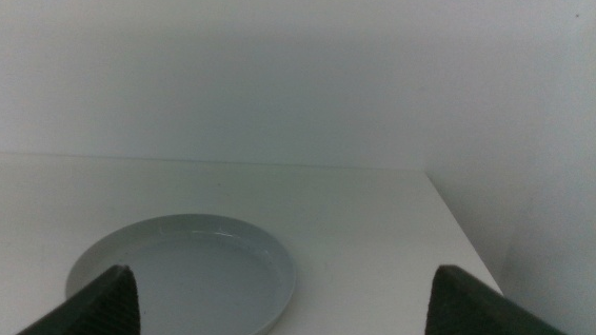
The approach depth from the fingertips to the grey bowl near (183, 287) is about 25 cm.
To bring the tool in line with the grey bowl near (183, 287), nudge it left.
